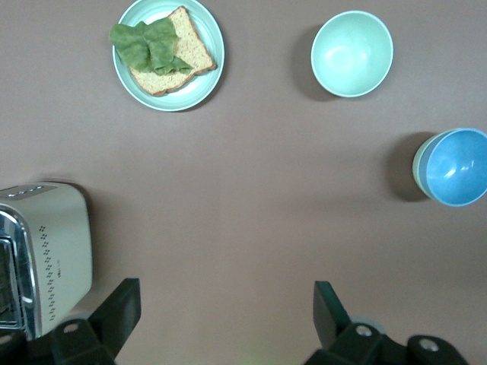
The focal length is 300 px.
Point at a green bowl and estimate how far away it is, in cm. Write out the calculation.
Pixel: (352, 49)
Endpoints: (311, 53), (393, 53)
Size in the image = 393 - 311 = 82 px
Actual size ≈ 13.3 cm
Depth = focal length · actual size / size in the image = 300 · 13.3 / 82 = 48.7 cm
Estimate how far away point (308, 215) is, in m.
0.593
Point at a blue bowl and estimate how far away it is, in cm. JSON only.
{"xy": [450, 161], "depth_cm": 54.6}
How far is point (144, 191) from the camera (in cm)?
59.4
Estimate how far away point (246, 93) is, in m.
0.552
